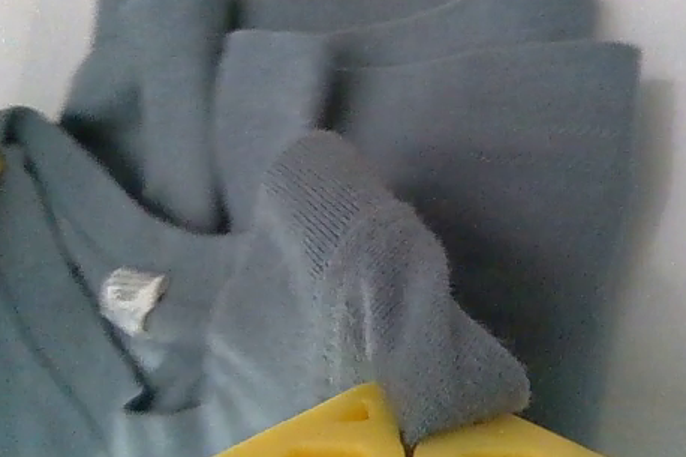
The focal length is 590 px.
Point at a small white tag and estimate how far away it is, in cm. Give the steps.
Location: (132, 294)
Edges: (115, 324), (141, 271)
Size in the image = √((141 - 115)² + (324 - 271)²) = 59 px
Actual size ≈ 1.9 cm
Depth = focal length · actual size / size in the image = 590 · 1.9 / 59 = 19.0 cm
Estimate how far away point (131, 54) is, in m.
0.20
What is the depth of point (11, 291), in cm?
22.0
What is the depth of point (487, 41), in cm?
13.2
